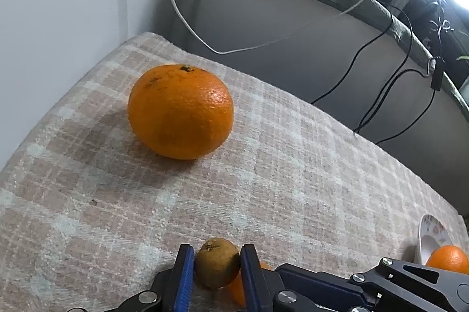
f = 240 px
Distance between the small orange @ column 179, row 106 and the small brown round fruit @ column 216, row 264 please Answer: 8.9cm
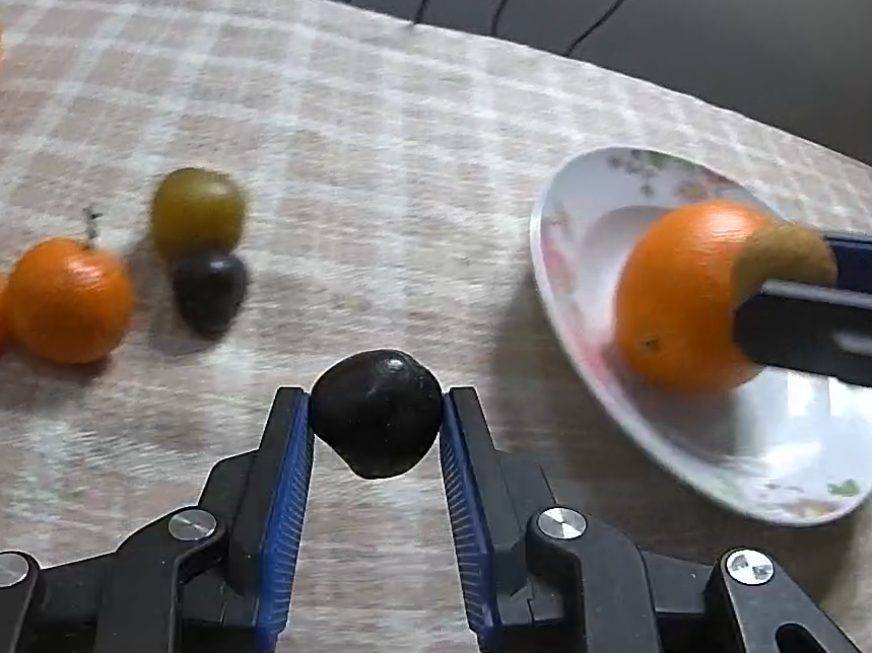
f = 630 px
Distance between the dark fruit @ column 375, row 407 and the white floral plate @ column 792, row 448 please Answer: 18.6cm
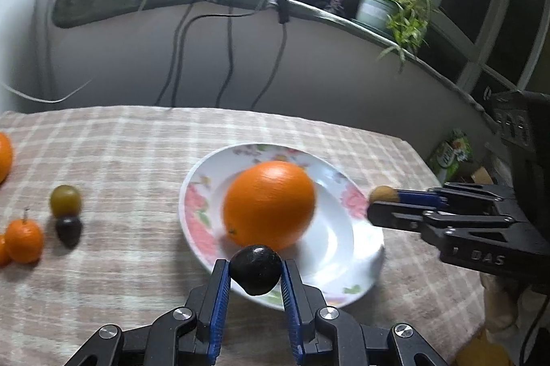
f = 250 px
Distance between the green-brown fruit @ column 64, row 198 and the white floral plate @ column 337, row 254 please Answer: 24.1cm
